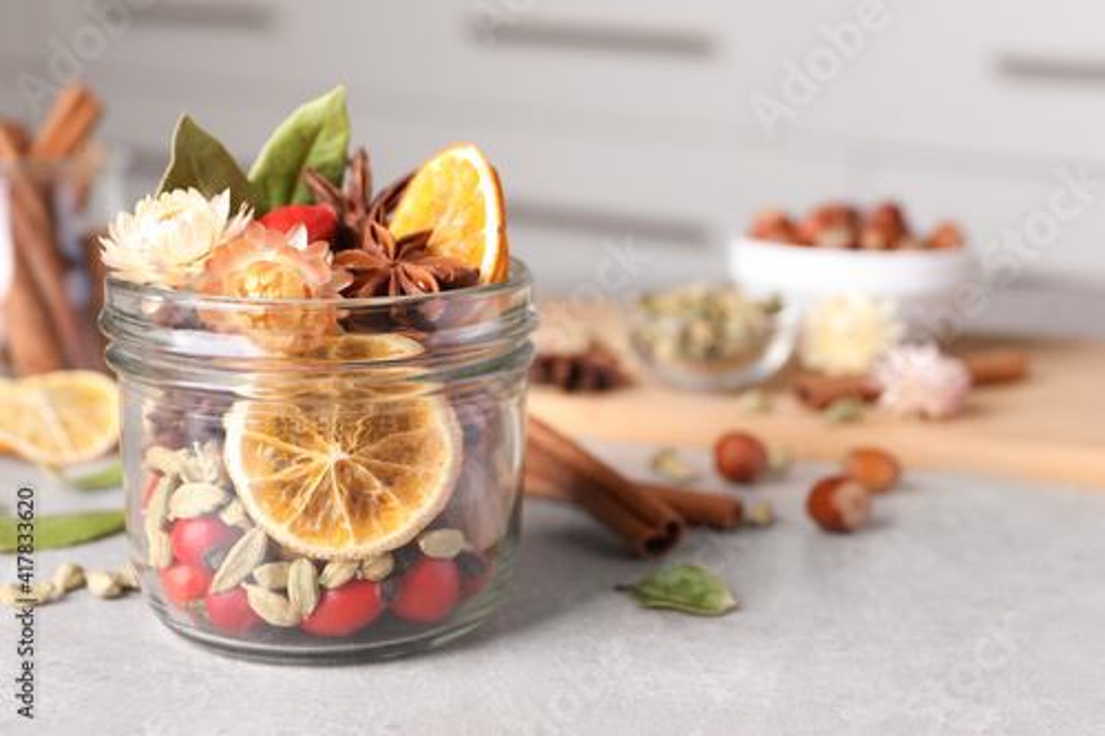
### How far do you reckon the star anise pod at pixel (401, 266) is from the cinnamon stick at pixel (666, 493)?
13.6 cm

### What's the biggest dimension of the white ceramic bowl at pixel (858, 272)?
8.9 cm

### How distant is the glass jar at pixel (321, 465) from the white ceramic bowl at pixel (858, 272)?
31.9 cm

### What is the longest dimension of the dried orange slice at pixel (343, 471)?
4.8 cm

### Okay, and how long is the star anise pod at pixel (401, 266)?
3.1 cm

